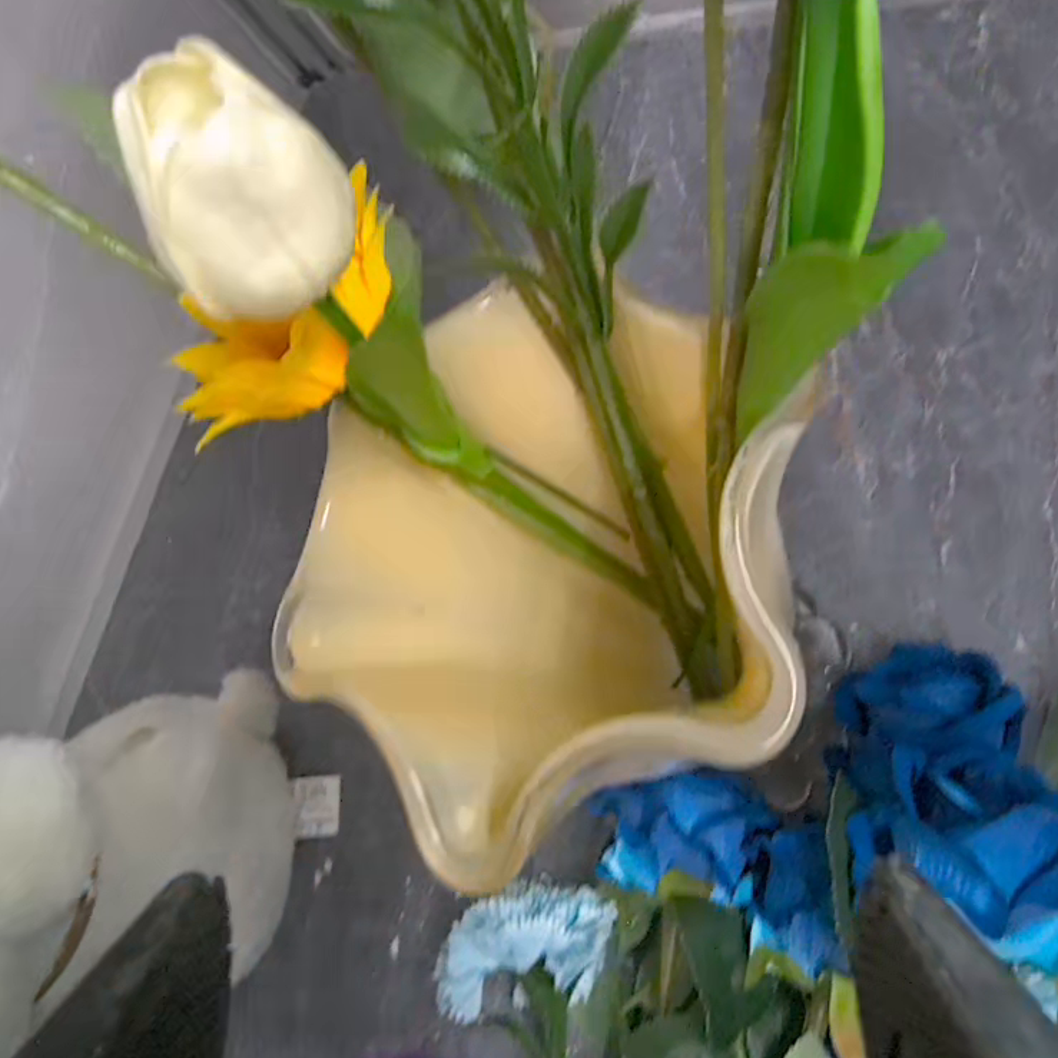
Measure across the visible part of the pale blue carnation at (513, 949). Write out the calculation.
Physical size ≈ 6.9 cm
Endpoints: (438, 966), (613, 928)
Size in the image = sqrt((613 - 438)^2 + (966 - 928)^2) = 179 px
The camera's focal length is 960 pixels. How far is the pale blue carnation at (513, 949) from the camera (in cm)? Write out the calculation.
Distance from the camera = focal length * physical size / size in the image = 960 * 6.9 / 179 = 37.0 cm
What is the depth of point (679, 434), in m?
0.269
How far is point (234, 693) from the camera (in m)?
0.480
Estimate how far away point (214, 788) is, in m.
0.437
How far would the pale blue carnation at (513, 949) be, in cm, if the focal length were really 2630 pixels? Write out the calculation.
Distance from the camera = focal length * physical size / size in the image = 2630 * 6.9 / 179 = 101.4 cm
